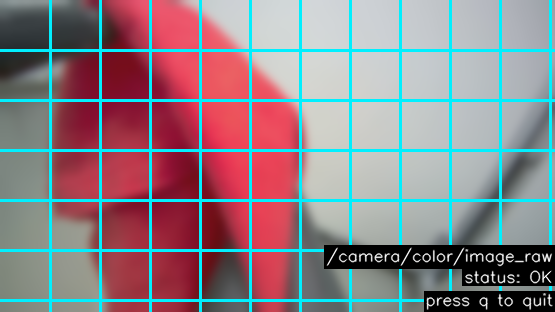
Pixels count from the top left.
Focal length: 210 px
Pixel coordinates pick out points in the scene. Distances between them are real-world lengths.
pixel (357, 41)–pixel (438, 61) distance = 183 millimeters
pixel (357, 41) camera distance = 510 millimeters
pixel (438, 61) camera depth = 453 millimeters
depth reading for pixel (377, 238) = 662 millimeters
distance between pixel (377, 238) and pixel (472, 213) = 259 millimeters
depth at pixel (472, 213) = 523 millimeters
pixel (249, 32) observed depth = 621 millimeters
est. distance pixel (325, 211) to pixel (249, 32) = 611 millimeters
